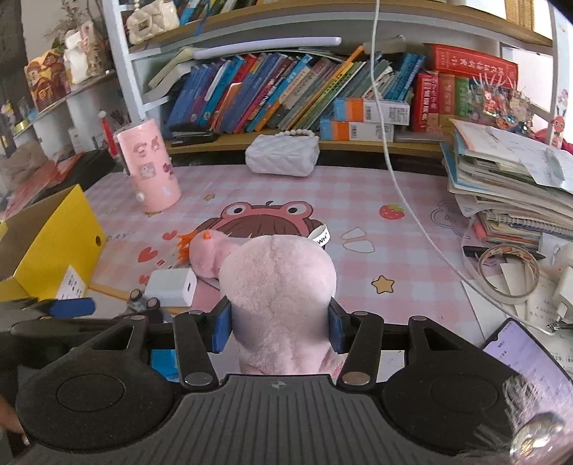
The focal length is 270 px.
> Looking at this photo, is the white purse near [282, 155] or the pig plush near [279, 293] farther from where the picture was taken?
The white purse.
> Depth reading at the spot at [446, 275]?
26.2cm.
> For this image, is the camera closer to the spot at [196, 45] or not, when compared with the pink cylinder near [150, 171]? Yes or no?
No.
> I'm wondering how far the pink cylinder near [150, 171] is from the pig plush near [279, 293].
38.1cm.
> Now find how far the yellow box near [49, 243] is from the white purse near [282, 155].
38.5cm.
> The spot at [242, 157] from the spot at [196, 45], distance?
32.9cm.
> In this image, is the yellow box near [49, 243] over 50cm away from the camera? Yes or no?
No.
